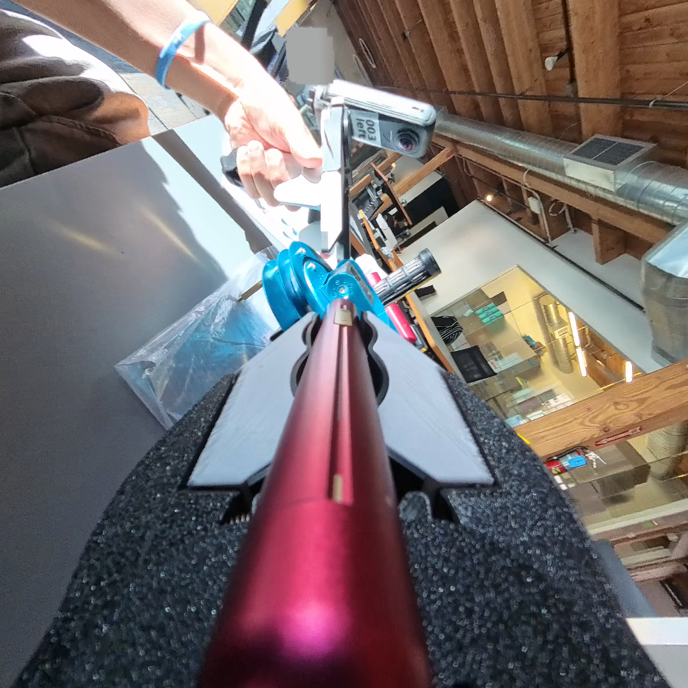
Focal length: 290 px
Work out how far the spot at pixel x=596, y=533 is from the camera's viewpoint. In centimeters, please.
456.7
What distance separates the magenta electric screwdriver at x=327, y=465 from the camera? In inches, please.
2.1
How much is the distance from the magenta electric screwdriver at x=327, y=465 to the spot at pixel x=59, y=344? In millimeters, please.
145
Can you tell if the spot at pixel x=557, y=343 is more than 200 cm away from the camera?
yes
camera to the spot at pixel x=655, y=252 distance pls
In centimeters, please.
230.6
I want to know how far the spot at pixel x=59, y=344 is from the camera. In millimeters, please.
127
